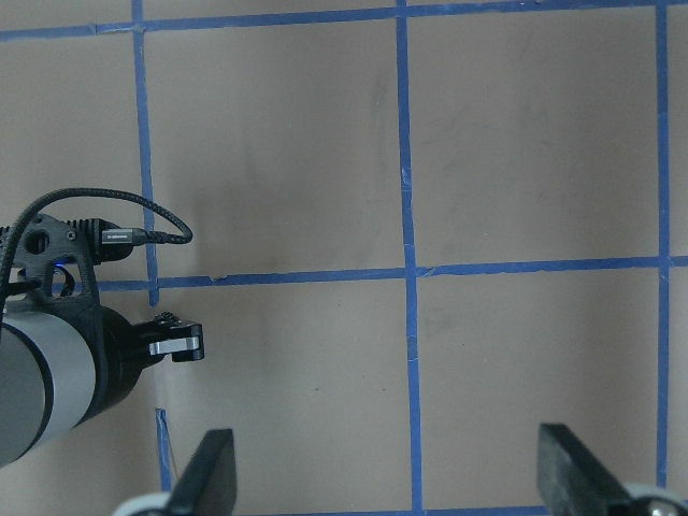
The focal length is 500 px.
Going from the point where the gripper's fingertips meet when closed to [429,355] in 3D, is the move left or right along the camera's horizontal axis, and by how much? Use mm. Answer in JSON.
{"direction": "right", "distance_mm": 68}

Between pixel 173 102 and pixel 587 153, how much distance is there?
0.385 metres

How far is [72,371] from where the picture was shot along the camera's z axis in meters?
0.267

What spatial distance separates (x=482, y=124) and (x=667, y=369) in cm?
29.3

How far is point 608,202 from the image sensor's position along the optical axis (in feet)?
1.521

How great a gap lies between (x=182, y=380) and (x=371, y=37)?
0.368 m

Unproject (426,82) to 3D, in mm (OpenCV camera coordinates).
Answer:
(73, -161, 458)

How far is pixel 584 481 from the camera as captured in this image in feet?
0.384

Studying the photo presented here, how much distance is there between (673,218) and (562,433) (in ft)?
1.373

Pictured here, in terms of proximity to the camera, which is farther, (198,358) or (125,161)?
(125,161)

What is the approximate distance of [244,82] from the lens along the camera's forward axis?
0.460m

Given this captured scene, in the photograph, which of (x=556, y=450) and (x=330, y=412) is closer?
(x=556, y=450)

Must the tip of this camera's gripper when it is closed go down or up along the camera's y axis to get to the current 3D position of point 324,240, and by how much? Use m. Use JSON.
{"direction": "up", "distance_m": 0.074}

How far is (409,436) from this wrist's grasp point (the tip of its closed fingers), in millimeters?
347

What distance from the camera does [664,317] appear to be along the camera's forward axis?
0.471m

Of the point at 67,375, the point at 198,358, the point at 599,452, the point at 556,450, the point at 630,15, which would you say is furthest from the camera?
the point at 599,452

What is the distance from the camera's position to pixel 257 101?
461 mm

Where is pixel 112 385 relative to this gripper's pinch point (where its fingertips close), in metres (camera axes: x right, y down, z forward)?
(-0.154, 0.020, 0.144)

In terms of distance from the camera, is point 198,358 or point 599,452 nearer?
point 198,358

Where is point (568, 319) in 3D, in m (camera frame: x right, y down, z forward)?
(0.210, 0.058, 0.473)

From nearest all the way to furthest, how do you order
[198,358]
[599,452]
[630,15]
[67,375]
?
[67,375]
[198,358]
[630,15]
[599,452]

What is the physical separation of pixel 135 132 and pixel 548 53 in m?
0.386

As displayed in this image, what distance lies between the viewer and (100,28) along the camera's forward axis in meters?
0.459

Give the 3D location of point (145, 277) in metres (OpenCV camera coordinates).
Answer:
(-0.191, 0.019, 0.476)

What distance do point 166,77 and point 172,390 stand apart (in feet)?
0.970

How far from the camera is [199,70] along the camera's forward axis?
46.0cm

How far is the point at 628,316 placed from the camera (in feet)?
1.547
